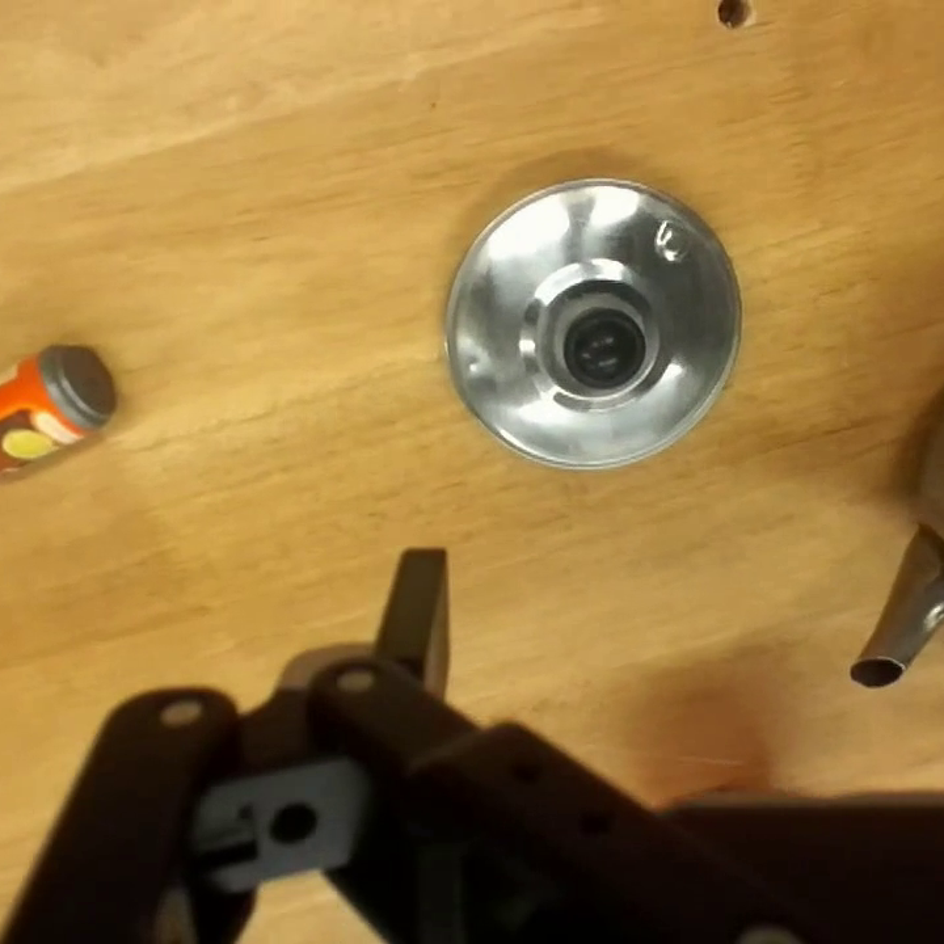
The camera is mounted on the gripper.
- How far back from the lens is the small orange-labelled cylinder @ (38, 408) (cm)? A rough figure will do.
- 28 cm
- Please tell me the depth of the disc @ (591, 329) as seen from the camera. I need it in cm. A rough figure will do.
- 29 cm
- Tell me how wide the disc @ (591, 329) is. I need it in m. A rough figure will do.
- 0.09 m
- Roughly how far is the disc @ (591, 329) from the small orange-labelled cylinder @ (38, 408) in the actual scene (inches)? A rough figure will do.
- 7 in
